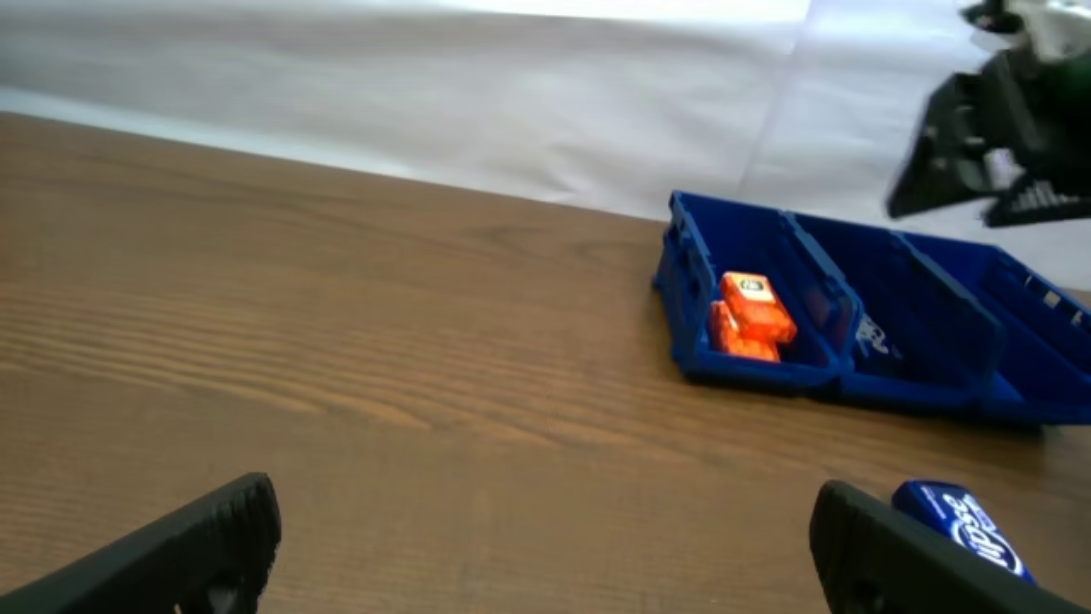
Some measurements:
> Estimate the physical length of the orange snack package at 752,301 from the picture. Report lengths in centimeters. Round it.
6
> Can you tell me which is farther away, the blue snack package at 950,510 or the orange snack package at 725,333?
orange snack package
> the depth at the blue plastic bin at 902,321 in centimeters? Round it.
44
